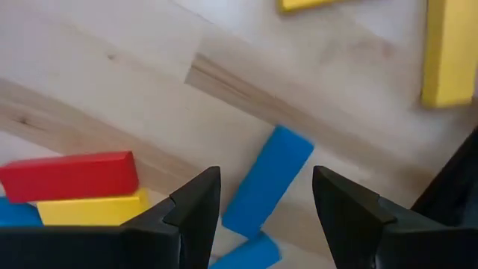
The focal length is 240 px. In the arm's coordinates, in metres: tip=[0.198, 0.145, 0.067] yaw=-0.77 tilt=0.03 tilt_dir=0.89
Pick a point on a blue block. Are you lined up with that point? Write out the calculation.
Blue block: pixel (266, 180)
Spot straight below the gripper: (257, 130)
Gap right in the image ~ 0.007 m
Gap up in the image ~ -0.035 m
Image right, in the arm's axes = (cos(yaw), sin(yaw)) = (cos(-0.77), sin(-0.77)) = (0.718, -0.696)
Image up, in the arm's axes = (-sin(yaw), cos(yaw)) = (0.696, 0.718)
Move = gap right * image right + gap up * image up = 0.007 * (0.718, -0.696) + (-0.035) * (0.696, 0.718) = (-0.019, -0.030) m
Target = tip + move = (0.198, 0.145) + (-0.019, -0.030) = (0.179, 0.115) m
Distance to move = sqrt((-0.019)**2 + (-0.030)**2) = 0.036 m
Lined up (within 0.02 m)? 0.036 >= 0.02, so no
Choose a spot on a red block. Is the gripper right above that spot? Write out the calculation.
Red block: pixel (71, 177)
Spot straight below the gripper: (257, 130)
Gap right in the image ~ -0.131 m
Gap up in the image ~ -0.028 m
Image right, in the arm's axes = (cos(yaw), sin(yaw)) = (cos(-0.77), sin(-0.77)) = (0.718, -0.696)
Image up, in the arm's axes = (-sin(yaw), cos(yaw)) = (0.696, 0.718)
Move = gap right * image right + gap up * image up = -0.131 * (0.718, -0.696) + (-0.028) * (0.696, 0.718) = (-0.114, 0.071) m
Target = tip + move = (0.198, 0.145) + (-0.114, 0.071) = (0.084, 0.216) m
Distance to move = sqrt((-0.114)**2 + 0.071**2) = 0.134 m
Lined up (within 0.02 m)? 0.134 >= 0.02, so no
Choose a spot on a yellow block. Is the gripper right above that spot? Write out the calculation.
Yellow block: pixel (94, 211)
Spot straight below the gripper: (257, 130)
Gap right in the image ~ -0.120 m
Gap up in the image ~ -0.056 m
Image right, in the arm's axes = (cos(yaw), sin(yaw)) = (cos(-0.77), sin(-0.77)) = (0.718, -0.696)
Image up, in the arm's axes = (-sin(yaw), cos(yaw)) = (0.696, 0.718)
Move = gap right * image right + gap up * image up = -0.120 * (0.718, -0.696) + (-0.056) * (0.696, 0.718) = (-0.125, 0.043) m
Target = tip + move = (0.198, 0.145) + (-0.125, 0.043) = (0.073, 0.188) m
Distance to move = sqrt((-0.125)**2 + 0.043**2) = 0.132 m
Lined up (within 0.02 m)? 0.132 >= 0.02, so no
